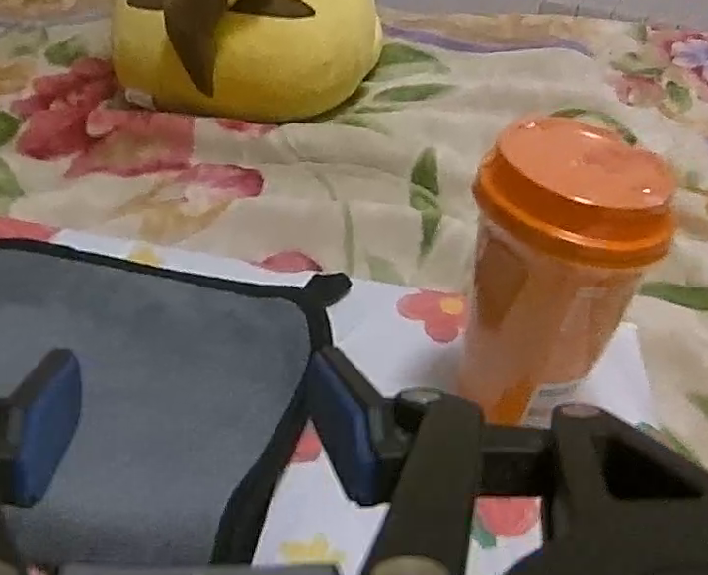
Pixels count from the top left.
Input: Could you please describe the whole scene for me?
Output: A dark two-fingered gripper reaches in from the bottom of the view, over a grey mat with black edging and a white sheet with a flower pattern. To the right stands a translucent cup with an orange lid, and a rounded yellow plush-like object with brown parts sits at the back. Everything rests on a cream fabric printed with red flowers and green leaves.
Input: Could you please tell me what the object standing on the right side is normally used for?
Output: Holding drinks
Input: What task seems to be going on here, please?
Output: Possibly moving objects with a gripper
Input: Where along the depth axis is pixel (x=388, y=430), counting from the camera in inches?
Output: 4.0 inches
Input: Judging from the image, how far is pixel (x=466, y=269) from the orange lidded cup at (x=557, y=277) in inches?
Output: 8.1 inches
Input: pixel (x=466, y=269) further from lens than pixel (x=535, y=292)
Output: Yep
